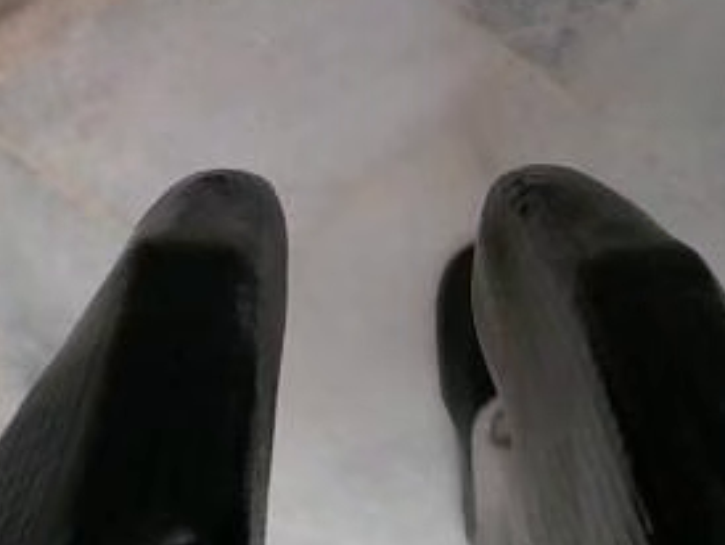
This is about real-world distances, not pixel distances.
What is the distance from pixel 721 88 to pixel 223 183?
1.996 ft

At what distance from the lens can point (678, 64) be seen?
2.142 ft

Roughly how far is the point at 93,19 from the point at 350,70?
0.539 ft

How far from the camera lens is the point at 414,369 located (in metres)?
0.661

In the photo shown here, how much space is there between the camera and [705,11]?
2.138 feet

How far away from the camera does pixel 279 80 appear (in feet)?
2.143

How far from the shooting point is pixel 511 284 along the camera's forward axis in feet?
0.297

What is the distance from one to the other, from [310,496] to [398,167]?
204mm

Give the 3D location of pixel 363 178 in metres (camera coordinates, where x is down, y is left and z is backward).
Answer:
(-0.058, 0.000, -0.656)

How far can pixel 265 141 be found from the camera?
655mm

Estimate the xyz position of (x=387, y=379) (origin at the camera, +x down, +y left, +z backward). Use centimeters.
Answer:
(6.3, -1.4, -66.1)

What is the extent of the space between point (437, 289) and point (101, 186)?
21.6 cm

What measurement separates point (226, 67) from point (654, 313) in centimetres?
60.5

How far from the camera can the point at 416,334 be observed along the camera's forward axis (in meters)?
0.660

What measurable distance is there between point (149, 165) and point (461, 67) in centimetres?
20.2

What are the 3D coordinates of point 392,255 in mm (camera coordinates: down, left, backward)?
(-11, -18, -658)

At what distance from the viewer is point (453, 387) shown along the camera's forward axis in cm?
65.8

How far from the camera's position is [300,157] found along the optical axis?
65.5cm
